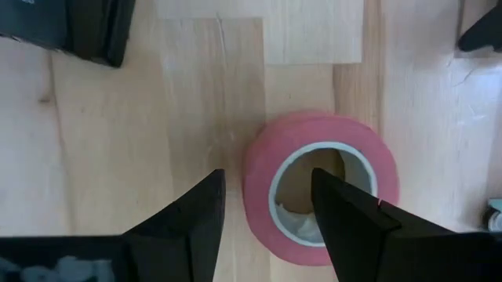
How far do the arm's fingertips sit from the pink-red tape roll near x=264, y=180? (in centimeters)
Around 0.9cm to the pink-red tape roll near x=264, y=180.
